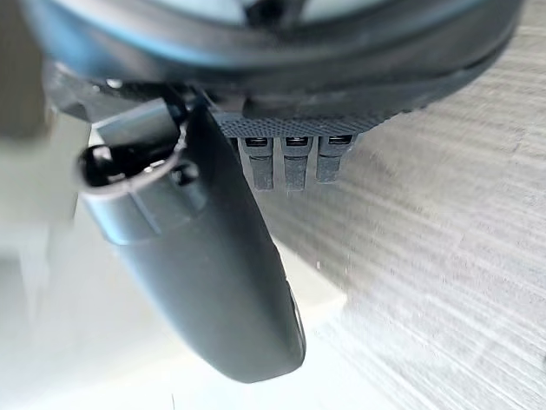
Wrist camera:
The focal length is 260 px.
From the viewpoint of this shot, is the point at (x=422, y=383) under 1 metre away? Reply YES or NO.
YES
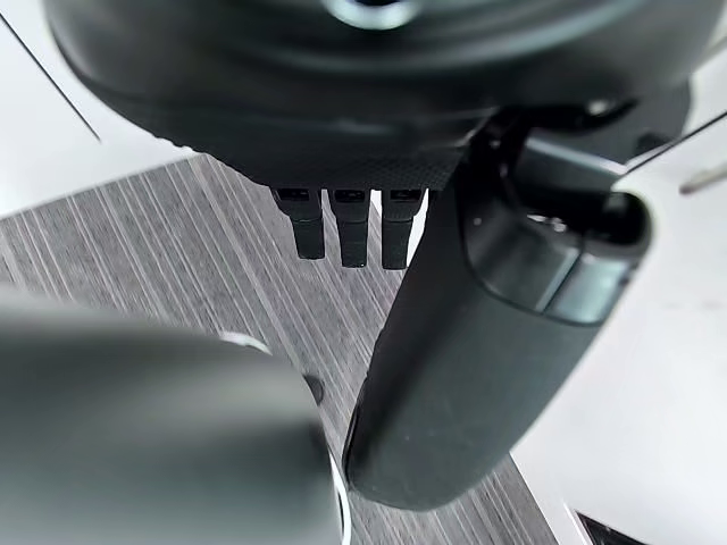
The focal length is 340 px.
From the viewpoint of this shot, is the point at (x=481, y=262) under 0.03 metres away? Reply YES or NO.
NO
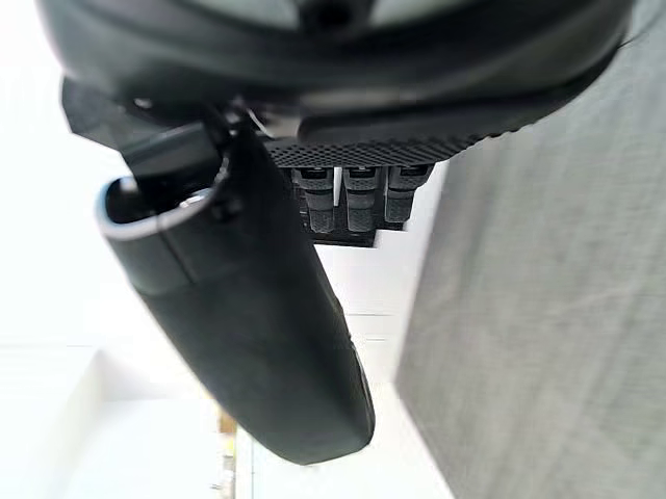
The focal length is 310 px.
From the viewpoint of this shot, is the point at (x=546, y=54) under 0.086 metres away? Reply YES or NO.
YES
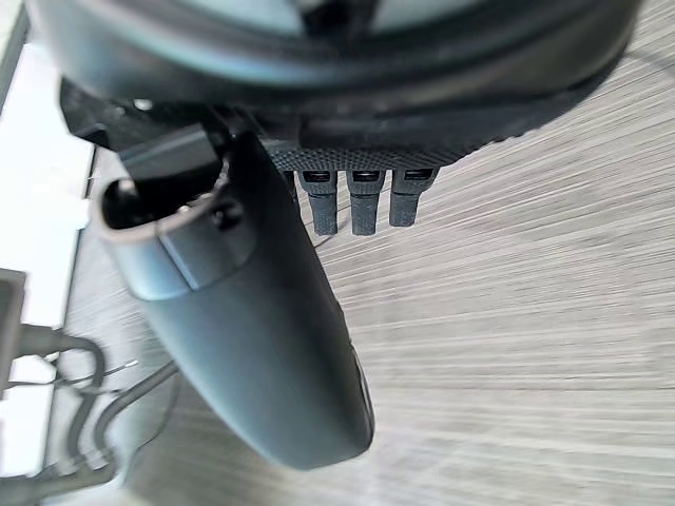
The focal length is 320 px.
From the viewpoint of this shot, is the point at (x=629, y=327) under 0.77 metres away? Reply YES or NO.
YES
